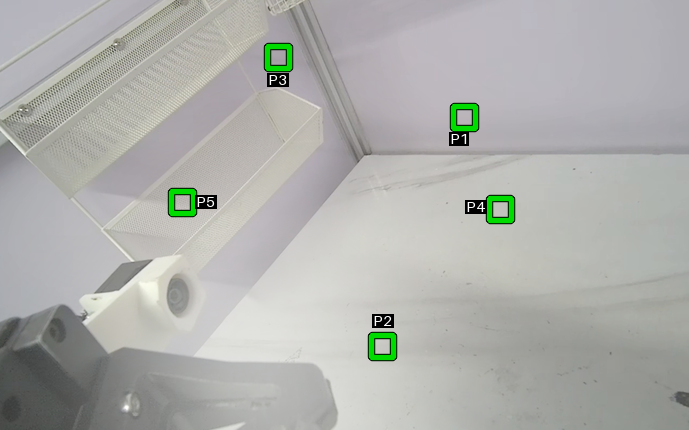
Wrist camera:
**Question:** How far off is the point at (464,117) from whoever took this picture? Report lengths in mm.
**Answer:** roughly 629 mm

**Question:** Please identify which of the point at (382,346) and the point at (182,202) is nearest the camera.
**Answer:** the point at (382,346)

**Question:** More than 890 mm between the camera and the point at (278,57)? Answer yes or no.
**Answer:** no

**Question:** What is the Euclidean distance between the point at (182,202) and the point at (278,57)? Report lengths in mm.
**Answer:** roughly 307 mm

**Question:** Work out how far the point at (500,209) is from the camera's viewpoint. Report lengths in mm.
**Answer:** roughly 511 mm

